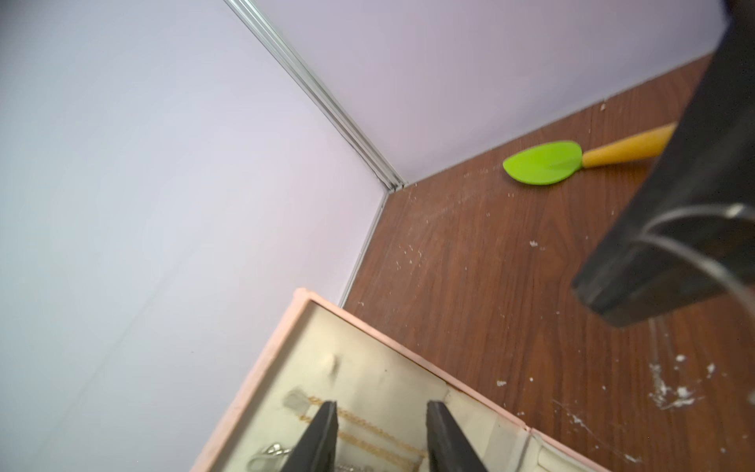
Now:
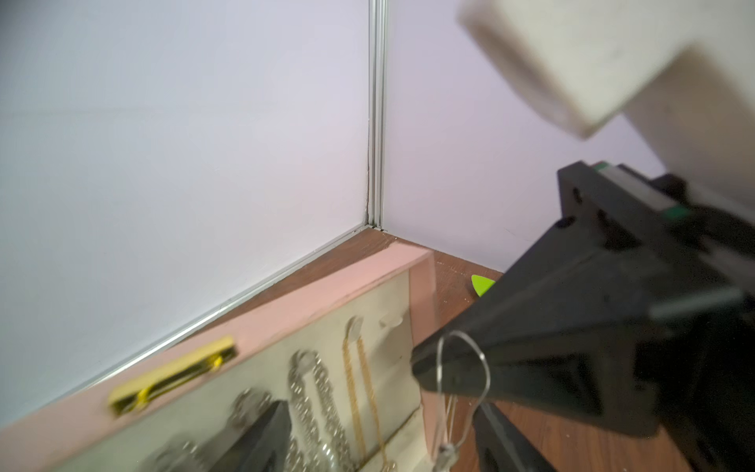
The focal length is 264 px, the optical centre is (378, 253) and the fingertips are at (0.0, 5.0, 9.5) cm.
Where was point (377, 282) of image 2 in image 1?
[278, 353]
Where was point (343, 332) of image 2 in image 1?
[288, 410]
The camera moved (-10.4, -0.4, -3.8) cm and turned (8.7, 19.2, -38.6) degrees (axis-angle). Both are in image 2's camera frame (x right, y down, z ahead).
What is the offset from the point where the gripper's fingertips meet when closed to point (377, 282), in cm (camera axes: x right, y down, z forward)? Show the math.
Match in image 1: (278, 353)
Lens distortion: small
Corrected for the turn = (278, 353) rotated by (-8.7, -19.2, 38.6) degrees = (77, 282)
Parallax in x = 77 - 377 = -300 px
Pixels from centre = 77 - 378 = -301 px
Depth = (focal length · move right - pixels from centre · move ahead) / parallax = (264 · (-10.4) - (-301) · (-3.8)) / (-300) = (-2745.6 - 1143.8) / (-300) = -3889.4 / (-300) = 13.0 cm
Right of the camera = (x - centre x) · depth / focal length = (377 - 378) · 13.0 / 264 = 0.0 cm
Down from the camera = (y - centre y) · depth / focal length = (282 - 253) · 13.0 / 264 = 1.4 cm
Offset = (right, down, depth) - fingertips = (0.0, 1.4, 13.0) - (0.0, 5.0, 9.5) = (0.0, -3.6, 3.5) cm
Between the fingers? no
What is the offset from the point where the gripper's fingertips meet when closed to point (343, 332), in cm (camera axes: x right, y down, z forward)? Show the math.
Match in image 1: (288, 410)
Lens distortion: small
Corrected for the turn = (288, 410) rotated by (-8.7, -19.2, 38.6) degrees = (22, 356)
Parallax in x = 22 - 343 = -321 px
Pixels from centre = 22 - 378 = -356 px
Depth = (focal length · move right - pixels from centre · move ahead) / parallax = (264 · (-10.4) - (-356) · (-3.8)) / (-321) = (-2745.6 - 1352.8) / (-321) = -4098.4 / (-321) = 12.8 cm
Right of the camera ≈ -1.7 cm
Down from the camera ≈ 3.6 cm
Offset = (right, down, depth) - fingertips = (-1.7, 3.6, 12.8) - (0.0, 5.0, 9.5) = (-1.7, -1.4, 3.3) cm
Between the fingers? no
